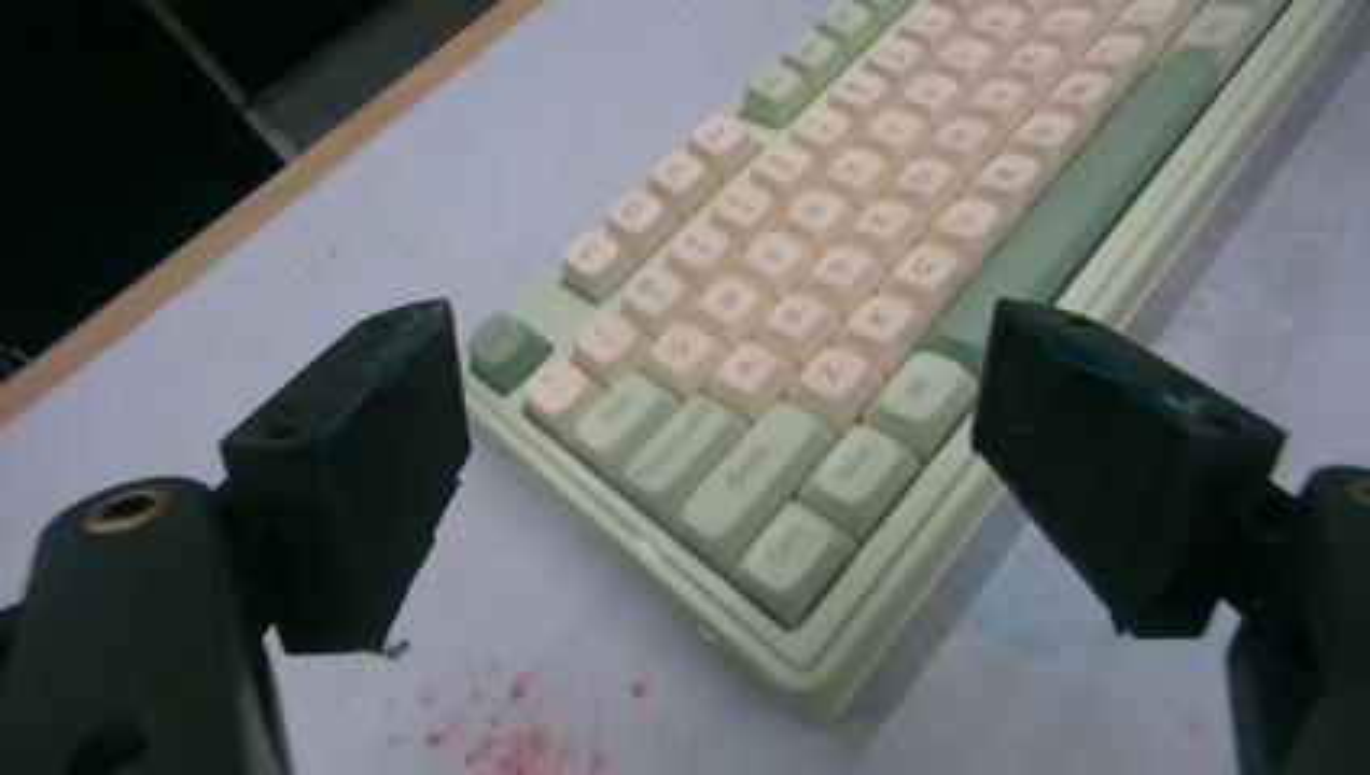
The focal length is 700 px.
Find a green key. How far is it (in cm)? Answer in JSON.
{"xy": [1045, 253], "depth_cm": 16.8}
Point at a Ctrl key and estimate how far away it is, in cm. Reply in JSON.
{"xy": [786, 569], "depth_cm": 14.1}
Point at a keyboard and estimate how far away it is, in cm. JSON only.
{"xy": [977, 153], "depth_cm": 19.4}
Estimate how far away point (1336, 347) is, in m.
0.16
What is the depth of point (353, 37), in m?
1.48
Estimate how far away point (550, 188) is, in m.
0.30
